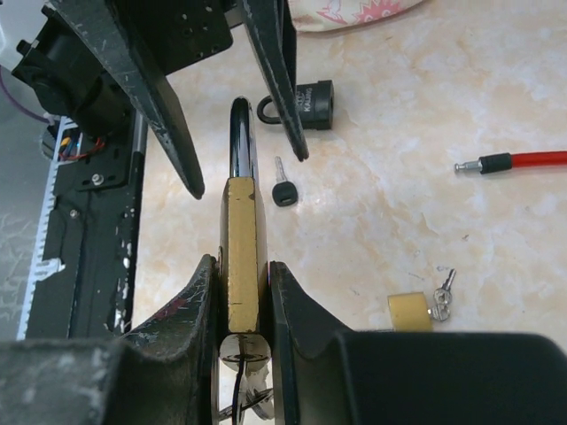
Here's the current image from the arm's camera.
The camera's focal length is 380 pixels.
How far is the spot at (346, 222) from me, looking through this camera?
39.1cm
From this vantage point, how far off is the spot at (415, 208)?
38.4cm
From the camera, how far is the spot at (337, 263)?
37.7cm
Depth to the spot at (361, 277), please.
36.7cm
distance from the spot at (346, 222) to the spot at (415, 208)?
6.8cm
